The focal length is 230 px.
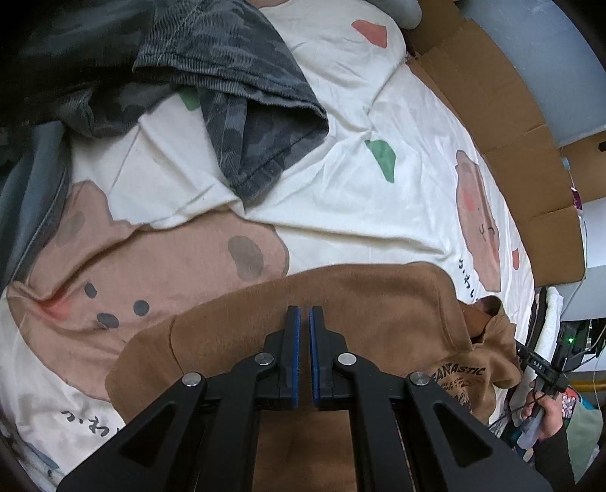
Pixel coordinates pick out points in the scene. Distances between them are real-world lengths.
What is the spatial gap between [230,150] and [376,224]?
13.7 cm

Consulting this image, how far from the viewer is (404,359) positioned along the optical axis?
0.16 metres

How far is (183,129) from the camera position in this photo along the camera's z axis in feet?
0.46

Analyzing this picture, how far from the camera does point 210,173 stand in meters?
0.15

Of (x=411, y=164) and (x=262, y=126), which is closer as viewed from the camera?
(x=262, y=126)

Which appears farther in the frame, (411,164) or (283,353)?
(411,164)

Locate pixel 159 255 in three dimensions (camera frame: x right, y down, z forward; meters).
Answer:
(-0.094, 0.001, 0.131)

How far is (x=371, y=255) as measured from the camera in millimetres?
197

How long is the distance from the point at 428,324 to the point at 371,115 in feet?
0.74

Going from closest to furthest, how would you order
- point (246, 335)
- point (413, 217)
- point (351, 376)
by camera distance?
point (351, 376), point (246, 335), point (413, 217)

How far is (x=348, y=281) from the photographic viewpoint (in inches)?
5.43

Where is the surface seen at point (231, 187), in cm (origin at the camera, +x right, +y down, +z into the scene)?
(-4.9, -4.6, 14.8)

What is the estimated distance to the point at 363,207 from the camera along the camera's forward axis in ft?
0.65

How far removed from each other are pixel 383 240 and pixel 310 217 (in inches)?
2.91

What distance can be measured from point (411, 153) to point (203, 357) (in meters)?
0.29

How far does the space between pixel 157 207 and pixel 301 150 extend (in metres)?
0.12

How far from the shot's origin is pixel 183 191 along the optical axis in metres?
0.14

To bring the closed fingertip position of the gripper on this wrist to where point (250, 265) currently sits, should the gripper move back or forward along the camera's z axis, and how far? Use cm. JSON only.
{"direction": "forward", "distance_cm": 2.6}

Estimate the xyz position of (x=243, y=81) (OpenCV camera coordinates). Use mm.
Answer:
(-48, -136, 141)

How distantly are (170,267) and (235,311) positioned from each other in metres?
0.06

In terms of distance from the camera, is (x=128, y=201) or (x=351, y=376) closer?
(x=351, y=376)

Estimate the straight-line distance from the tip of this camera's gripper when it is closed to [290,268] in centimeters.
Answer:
4.6

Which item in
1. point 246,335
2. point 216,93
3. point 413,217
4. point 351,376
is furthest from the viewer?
point 413,217

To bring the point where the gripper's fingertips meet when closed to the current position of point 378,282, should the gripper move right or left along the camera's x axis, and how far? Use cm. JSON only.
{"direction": "right", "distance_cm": 4.8}

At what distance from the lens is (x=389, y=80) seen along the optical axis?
24.9 centimetres

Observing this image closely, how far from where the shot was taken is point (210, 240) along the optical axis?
14.7 cm

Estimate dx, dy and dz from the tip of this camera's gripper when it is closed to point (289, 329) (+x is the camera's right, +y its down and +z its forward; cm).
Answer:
(-0.6, -0.2, -3.3)
